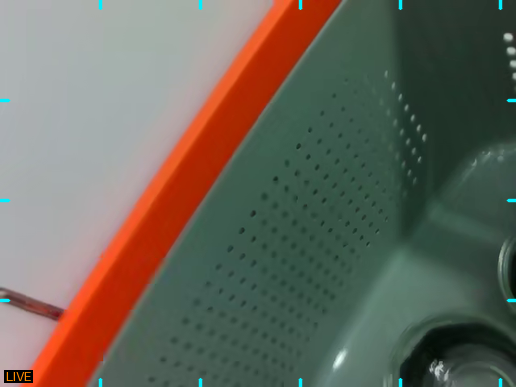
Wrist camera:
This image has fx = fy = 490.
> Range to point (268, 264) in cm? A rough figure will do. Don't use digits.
twenty-six centimetres
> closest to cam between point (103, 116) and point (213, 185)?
point (103, 116)
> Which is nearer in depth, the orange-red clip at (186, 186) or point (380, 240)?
the orange-red clip at (186, 186)
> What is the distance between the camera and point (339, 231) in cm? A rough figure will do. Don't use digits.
twenty-nine centimetres
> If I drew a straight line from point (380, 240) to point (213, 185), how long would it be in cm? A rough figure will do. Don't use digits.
fifteen centimetres
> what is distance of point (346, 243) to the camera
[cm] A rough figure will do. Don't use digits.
thirty centimetres
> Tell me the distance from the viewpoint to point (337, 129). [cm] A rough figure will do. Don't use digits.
twenty-five centimetres
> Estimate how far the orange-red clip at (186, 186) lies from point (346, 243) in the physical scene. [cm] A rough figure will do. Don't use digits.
thirteen centimetres
